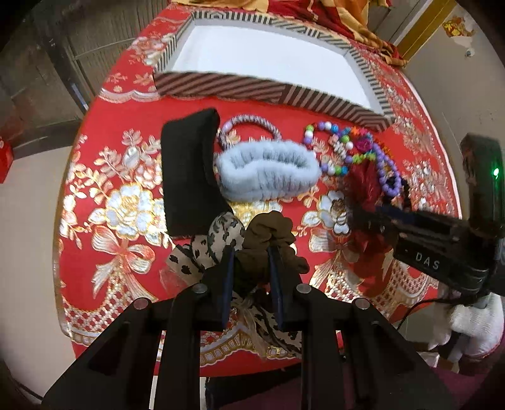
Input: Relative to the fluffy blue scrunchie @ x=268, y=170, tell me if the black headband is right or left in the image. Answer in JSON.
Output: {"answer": "left"}
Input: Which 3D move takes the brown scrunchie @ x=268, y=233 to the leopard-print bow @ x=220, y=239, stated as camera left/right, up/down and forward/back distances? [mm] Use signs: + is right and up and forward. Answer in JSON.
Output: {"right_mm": -29, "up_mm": -3, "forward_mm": -4}
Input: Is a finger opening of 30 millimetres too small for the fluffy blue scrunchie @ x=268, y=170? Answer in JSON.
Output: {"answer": true}
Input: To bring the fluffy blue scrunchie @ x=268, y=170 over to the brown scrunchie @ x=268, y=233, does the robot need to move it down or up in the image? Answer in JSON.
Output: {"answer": "down"}
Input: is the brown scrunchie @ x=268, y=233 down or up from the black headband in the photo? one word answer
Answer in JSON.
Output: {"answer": "down"}
